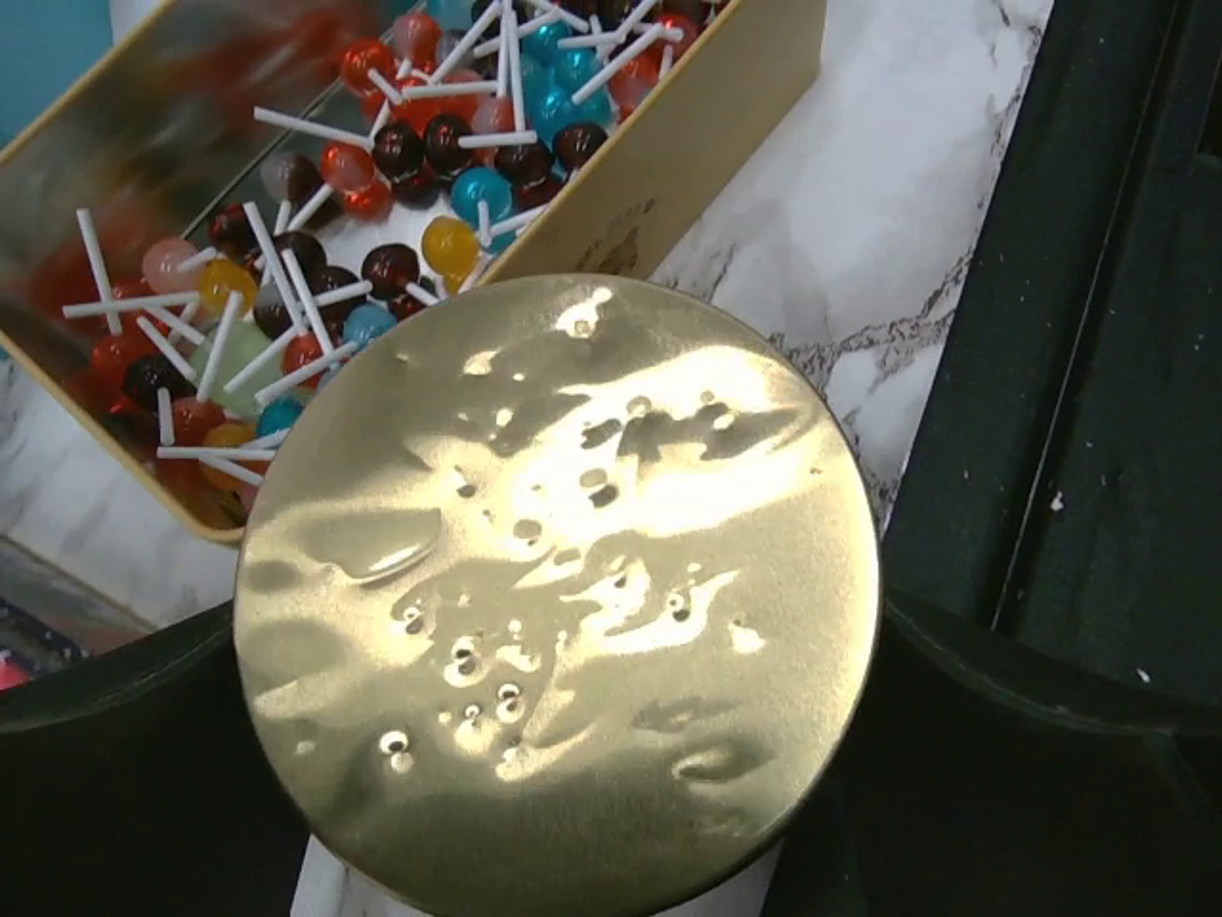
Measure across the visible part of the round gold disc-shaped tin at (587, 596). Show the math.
Actual span ~ 7.5 cm
Edges: (237, 596), (879, 596)
Span in pixels = 879 - 237 = 642 px
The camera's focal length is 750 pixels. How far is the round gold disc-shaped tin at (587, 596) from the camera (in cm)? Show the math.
Depth = focal length * actual span / span in pixels = 750 * 7.5 / 642 = 8.8 cm
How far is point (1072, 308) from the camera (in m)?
0.175
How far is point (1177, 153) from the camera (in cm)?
18.0
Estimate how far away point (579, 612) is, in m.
0.084
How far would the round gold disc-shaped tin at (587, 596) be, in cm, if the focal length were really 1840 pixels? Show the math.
Depth = focal length * actual span / span in pixels = 1840 * 7.5 / 642 = 21.5 cm
